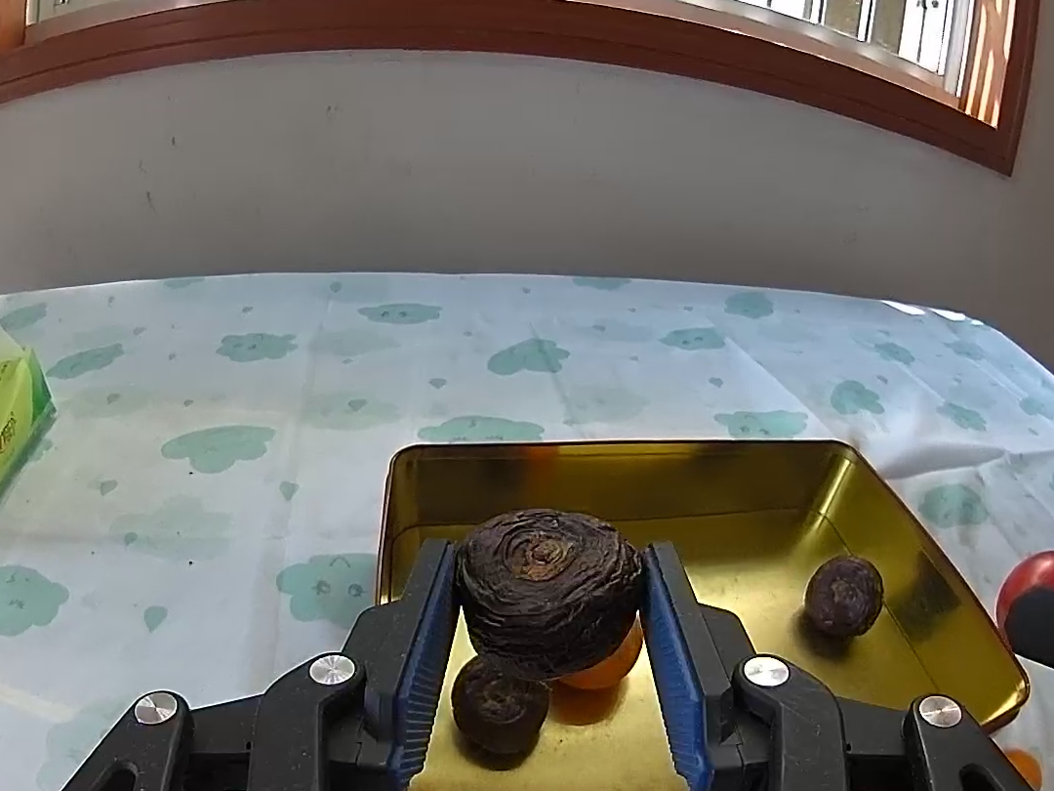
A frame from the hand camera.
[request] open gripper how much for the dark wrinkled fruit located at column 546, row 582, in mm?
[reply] Roughly 35 mm
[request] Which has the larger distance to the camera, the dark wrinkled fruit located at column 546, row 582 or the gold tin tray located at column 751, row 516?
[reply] The gold tin tray
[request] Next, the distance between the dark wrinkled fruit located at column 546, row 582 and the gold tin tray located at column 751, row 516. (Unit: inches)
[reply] Roughly 9 in
